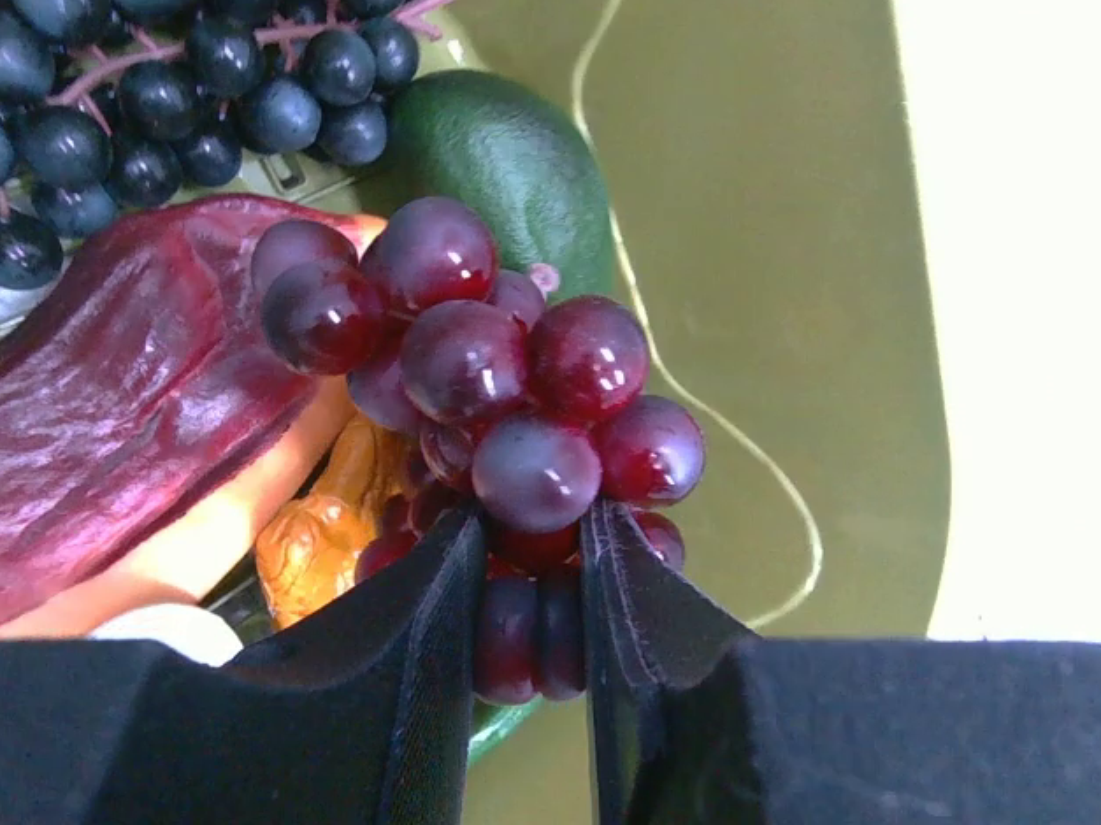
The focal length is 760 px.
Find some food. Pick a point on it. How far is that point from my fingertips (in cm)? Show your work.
Where the fingertips would meet: pixel (534, 508), depth ≈ 14.9 cm
Food: pixel (76, 437), depth ≈ 18.1 cm
Forward = object depth - fingertip depth = 18.1 - 14.9 = 3.2 cm
Right of the fingertips ≈ -11.2 cm
Down from the fingertips ≈ -1.3 cm
Straight-line distance = √(forward² + right² + down²) = √(3.2² + (-11.2)² + (-1.3)²) = 11.7 cm
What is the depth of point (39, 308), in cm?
18.1
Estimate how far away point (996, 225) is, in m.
0.481
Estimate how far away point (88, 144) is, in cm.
17.2
